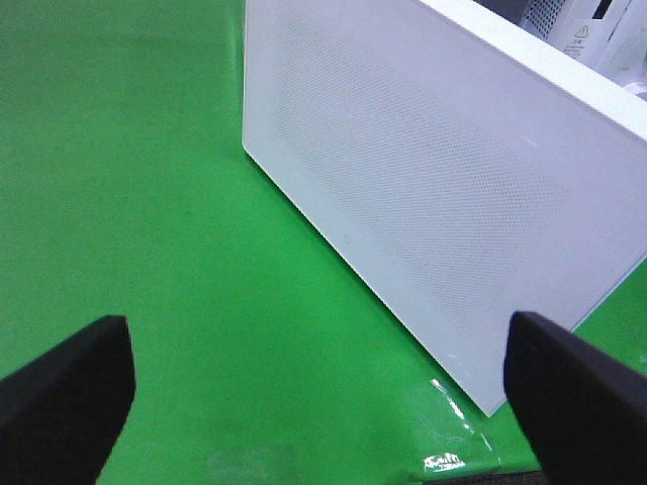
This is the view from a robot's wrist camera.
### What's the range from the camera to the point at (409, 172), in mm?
Close to 312 millimetres.

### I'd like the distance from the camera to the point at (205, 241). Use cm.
Somewhere near 43.2 centimetres.

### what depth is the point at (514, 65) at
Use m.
The point at (514, 65) sits about 0.225 metres away.

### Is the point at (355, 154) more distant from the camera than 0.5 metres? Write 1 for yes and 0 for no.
0

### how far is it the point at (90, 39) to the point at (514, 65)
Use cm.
About 55.9 centimetres, straight-line.

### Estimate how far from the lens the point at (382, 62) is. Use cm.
It's 29.4 centimetres away.

